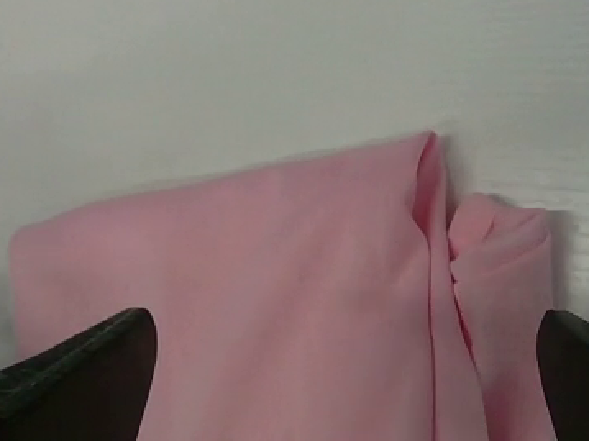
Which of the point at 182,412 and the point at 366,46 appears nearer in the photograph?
the point at 366,46

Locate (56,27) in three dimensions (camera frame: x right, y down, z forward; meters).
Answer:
(-0.132, -0.107, 0.371)

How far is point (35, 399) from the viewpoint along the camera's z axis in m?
0.097

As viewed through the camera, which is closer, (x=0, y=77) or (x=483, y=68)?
(x=483, y=68)

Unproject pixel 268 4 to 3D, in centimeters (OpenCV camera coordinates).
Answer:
(-1.1, -9.3, 28.0)

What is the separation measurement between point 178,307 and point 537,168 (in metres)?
0.173

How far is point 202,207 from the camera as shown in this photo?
0.973 feet

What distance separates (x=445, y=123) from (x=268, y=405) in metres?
0.131

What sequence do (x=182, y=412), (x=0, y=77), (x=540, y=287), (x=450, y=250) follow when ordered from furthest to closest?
(x=0, y=77) → (x=182, y=412) → (x=450, y=250) → (x=540, y=287)

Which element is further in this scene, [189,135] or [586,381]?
[189,135]

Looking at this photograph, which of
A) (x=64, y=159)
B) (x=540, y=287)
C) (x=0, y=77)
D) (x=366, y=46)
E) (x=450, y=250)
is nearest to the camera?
(x=540, y=287)

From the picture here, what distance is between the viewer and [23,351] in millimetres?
366

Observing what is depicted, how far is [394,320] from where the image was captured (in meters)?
0.225

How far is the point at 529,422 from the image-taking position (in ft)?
0.650

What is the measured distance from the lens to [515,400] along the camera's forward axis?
201 millimetres

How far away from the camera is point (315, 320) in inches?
9.87

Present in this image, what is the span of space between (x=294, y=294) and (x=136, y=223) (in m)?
0.103

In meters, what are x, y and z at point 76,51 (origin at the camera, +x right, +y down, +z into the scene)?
(-0.117, -0.091, 0.359)

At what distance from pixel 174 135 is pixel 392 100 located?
0.115 metres

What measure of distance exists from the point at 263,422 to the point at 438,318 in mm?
91

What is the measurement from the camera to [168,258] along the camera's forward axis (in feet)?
1.011

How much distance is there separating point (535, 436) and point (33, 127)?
12.31 inches

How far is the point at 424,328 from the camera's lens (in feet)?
0.711
